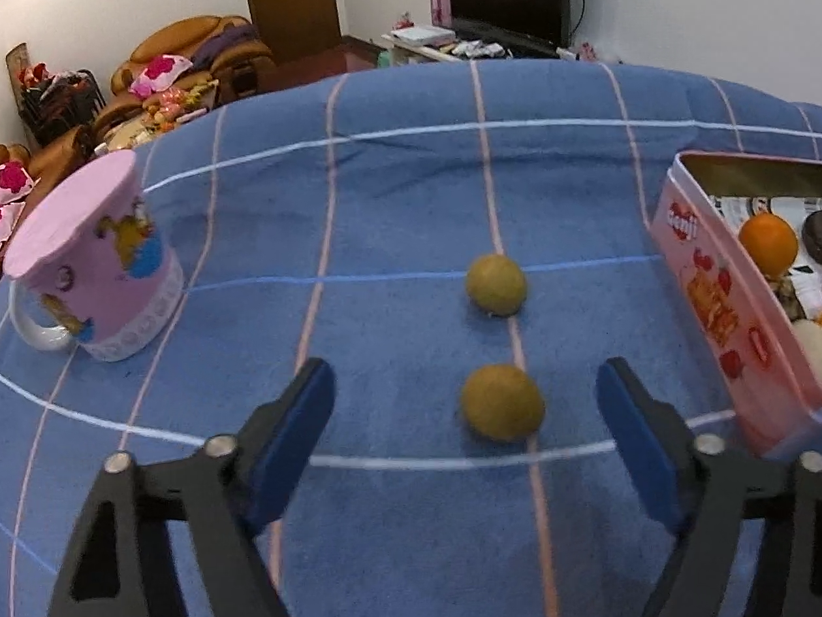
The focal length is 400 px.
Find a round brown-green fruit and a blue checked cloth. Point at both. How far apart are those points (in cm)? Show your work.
Round brown-green fruit: pixel (503, 405), depth ≈ 12.4 cm
Blue checked cloth: pixel (321, 231), depth ≈ 21.1 cm
Difference across the image ≈ 11.1 cm
Depth difference = 21.1 − 12.4 = 8.7 cm
Distance = √(difference across the image² + depth difference²) = √(11.1² + 8.7²) = 14.1 cm
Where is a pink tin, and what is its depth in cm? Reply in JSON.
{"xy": [778, 399], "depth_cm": 10.3}
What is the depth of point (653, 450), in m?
0.07
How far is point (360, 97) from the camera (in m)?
0.23
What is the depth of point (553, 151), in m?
0.22
